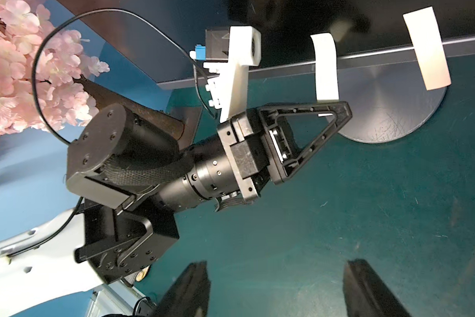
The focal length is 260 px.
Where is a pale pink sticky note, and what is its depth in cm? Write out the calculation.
Position in the image: (421, 20)
Endpoints: (417, 10), (441, 87)
Apparent size = √((441 - 417)² + (87 - 10)²) = 81 px
Real size ≈ 6.7 cm
Distance from the camera = focal length · real size / apparent size = 260 · 6.7 / 81 = 21.5 cm
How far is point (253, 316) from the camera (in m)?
0.439
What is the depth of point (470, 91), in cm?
36.5
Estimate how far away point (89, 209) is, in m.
0.251
